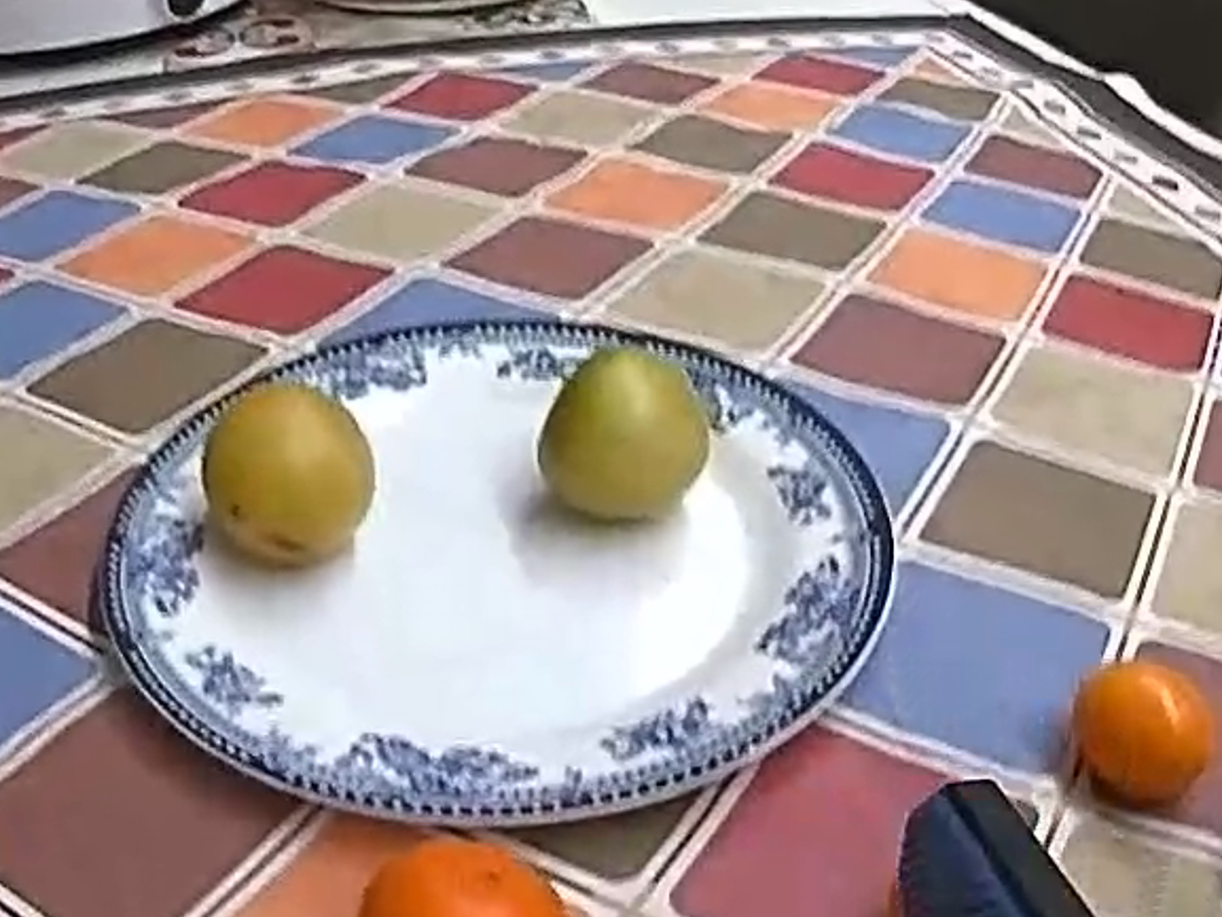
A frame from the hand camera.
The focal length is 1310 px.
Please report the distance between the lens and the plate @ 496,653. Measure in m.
The camera is 0.332 m from the plate @ 496,653.
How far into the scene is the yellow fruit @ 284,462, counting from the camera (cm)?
It's about 34.5 cm away.
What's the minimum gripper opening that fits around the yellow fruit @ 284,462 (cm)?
4.7 cm
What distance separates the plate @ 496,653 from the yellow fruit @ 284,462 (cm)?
Roughly 7.5 cm.
